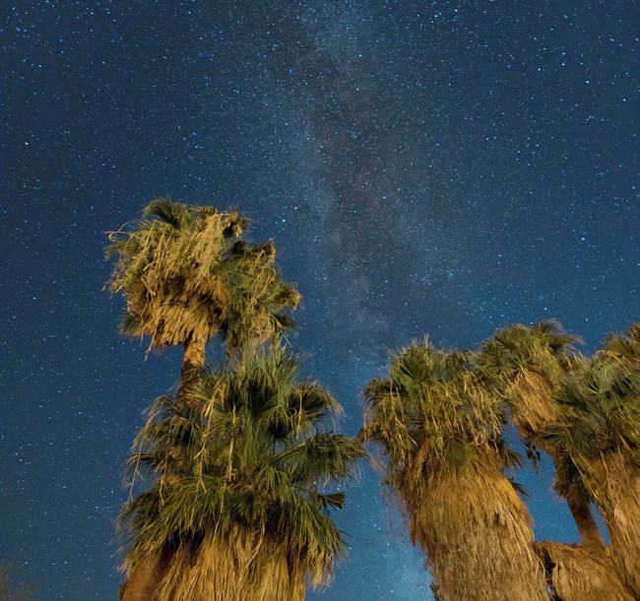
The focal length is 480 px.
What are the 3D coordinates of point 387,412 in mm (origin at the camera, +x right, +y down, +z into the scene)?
(1656, 2756, 11703)

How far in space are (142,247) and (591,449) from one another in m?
11.7

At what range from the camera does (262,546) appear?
6953mm

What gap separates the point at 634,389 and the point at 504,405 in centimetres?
300

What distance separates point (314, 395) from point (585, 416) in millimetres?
7410

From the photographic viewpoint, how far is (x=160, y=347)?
428 inches

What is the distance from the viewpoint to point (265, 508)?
276 inches

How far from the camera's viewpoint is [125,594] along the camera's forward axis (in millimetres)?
6922

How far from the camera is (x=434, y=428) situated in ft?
36.0

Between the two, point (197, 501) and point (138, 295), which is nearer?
point (197, 501)

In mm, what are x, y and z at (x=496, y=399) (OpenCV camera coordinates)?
(4345, 2445, 11719)

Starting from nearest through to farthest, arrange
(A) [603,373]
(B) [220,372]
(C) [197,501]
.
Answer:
(C) [197,501] → (B) [220,372] → (A) [603,373]

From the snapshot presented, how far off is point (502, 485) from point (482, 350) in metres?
6.22

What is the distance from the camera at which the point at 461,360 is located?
1232 cm

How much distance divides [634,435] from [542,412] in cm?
318

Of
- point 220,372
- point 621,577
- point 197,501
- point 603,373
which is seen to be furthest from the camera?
point 603,373

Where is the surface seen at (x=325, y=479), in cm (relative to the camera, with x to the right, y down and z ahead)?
(9, 298, 792)

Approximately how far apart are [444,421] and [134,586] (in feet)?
23.2

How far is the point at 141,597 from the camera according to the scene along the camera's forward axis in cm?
682

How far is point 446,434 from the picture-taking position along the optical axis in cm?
1083

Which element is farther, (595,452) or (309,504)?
(595,452)

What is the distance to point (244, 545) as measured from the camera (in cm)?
680

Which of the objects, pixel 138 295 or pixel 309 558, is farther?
pixel 138 295
